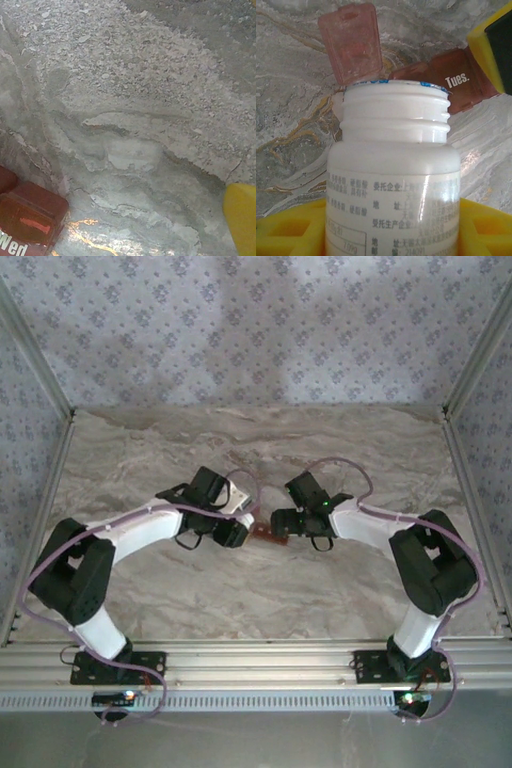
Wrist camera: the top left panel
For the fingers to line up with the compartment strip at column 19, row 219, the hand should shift 0.034 metres left.
